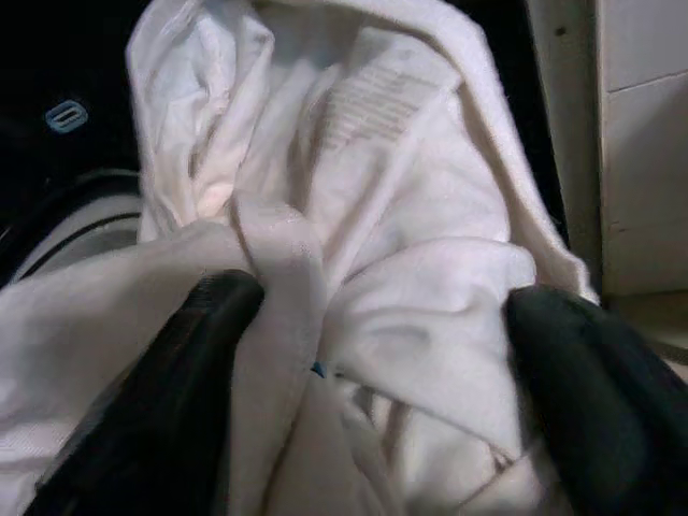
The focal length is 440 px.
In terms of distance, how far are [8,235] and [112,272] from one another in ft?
1.184

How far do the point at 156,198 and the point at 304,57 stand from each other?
0.071 m

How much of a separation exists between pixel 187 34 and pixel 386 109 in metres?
0.097

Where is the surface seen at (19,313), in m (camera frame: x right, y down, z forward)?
(-0.076, 0.013, 0.100)

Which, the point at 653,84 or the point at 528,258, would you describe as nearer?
the point at 528,258

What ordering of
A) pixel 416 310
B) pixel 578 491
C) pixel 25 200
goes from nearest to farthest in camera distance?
1. pixel 578 491
2. pixel 416 310
3. pixel 25 200

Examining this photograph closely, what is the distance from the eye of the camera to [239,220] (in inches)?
4.38

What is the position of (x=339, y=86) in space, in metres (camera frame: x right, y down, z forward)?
(-0.002, -0.048, 0.121)

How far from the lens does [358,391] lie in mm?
84

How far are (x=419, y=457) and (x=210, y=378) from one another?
0.125 ft

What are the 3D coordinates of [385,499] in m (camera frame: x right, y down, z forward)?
(0.006, 0.039, 0.070)

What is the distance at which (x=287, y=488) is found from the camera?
6.8 cm

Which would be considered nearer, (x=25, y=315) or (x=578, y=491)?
(x=578, y=491)

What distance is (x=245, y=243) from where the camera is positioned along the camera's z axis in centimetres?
10.8

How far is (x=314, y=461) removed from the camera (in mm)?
70

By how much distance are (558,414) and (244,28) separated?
0.526 feet

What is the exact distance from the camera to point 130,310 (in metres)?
0.102

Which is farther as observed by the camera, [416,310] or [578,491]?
[416,310]

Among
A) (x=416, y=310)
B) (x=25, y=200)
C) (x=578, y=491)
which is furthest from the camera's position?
(x=25, y=200)

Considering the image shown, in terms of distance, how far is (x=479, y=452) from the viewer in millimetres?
75

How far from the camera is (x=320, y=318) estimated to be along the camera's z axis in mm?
91

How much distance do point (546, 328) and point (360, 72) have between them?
0.274 ft

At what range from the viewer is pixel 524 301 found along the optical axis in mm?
88
